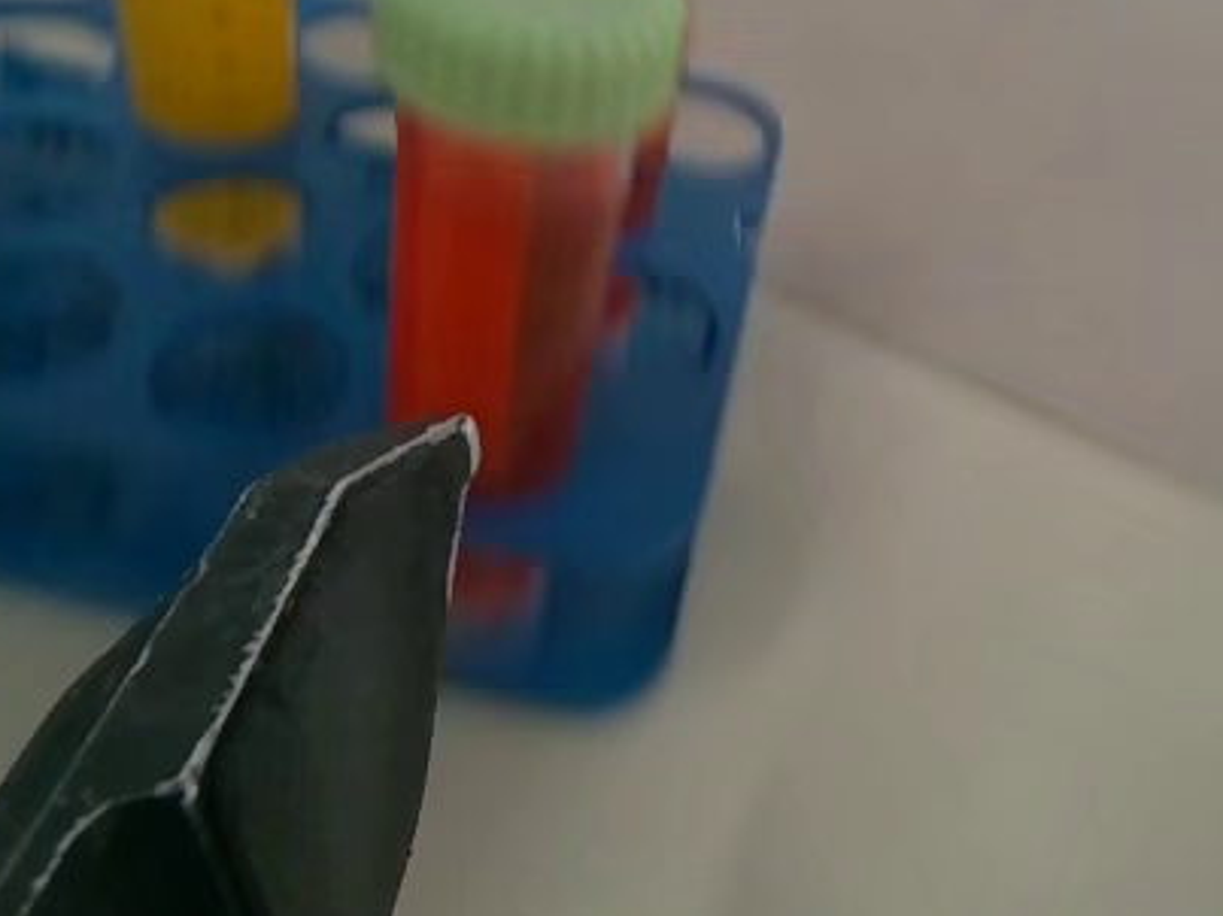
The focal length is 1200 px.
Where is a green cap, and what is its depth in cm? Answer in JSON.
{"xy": [526, 28], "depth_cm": 12.5}
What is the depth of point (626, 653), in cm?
19.3
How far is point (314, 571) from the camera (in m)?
0.068
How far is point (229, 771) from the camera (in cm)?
5.9
